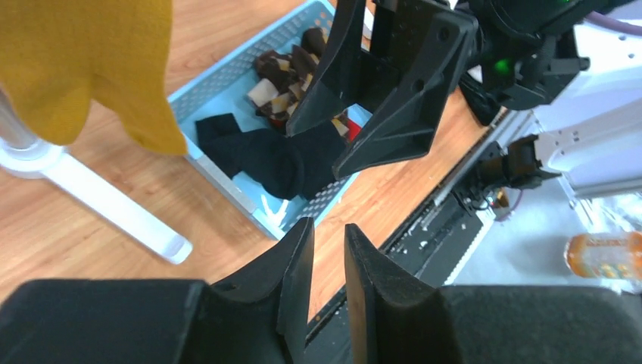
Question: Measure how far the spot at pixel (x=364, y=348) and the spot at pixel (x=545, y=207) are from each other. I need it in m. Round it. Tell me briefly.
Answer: Looks like 0.89 m.

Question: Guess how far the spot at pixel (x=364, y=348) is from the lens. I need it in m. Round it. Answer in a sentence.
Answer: I'd estimate 0.08 m.

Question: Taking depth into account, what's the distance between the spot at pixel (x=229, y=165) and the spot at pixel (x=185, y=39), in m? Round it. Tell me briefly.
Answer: Approximately 0.21 m.

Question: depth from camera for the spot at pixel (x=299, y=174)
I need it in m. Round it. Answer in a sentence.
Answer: I'd estimate 0.42 m.

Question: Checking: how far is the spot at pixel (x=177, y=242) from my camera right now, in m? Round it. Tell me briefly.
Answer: Roughly 0.36 m from the viewpoint.

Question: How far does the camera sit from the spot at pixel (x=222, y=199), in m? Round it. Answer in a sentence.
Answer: I'd estimate 0.42 m.

